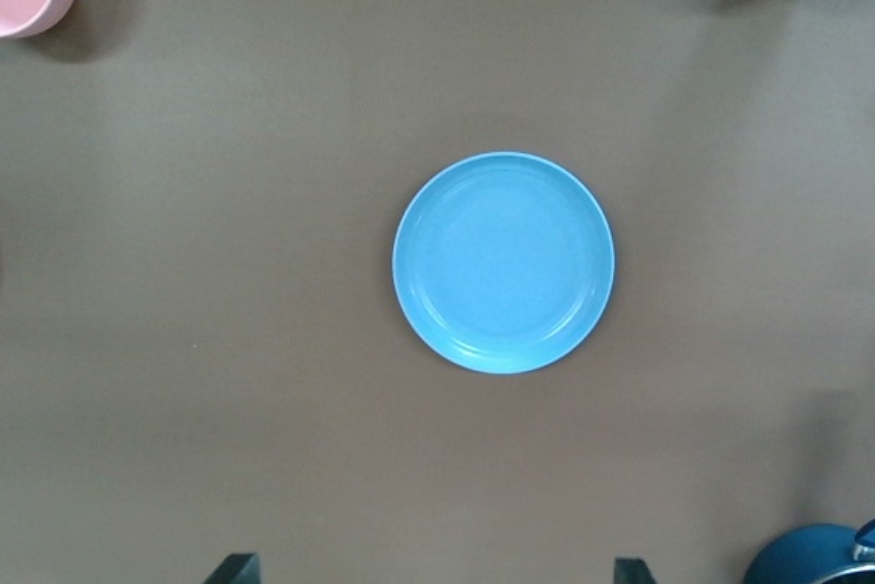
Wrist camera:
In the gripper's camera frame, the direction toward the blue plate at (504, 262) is up.
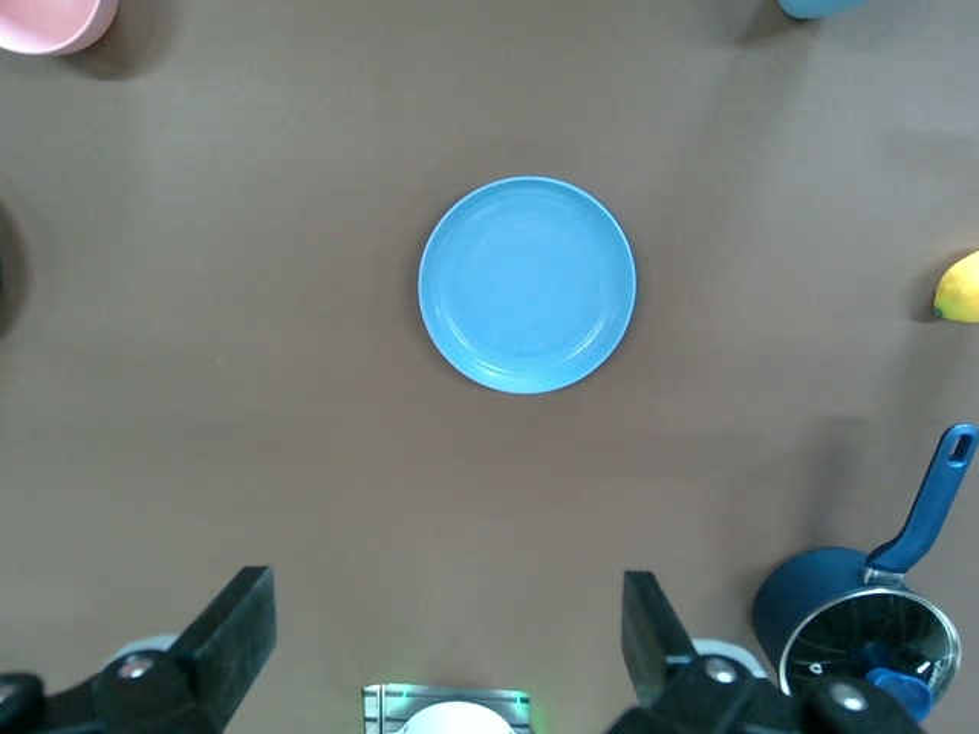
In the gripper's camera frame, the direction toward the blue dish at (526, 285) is up.
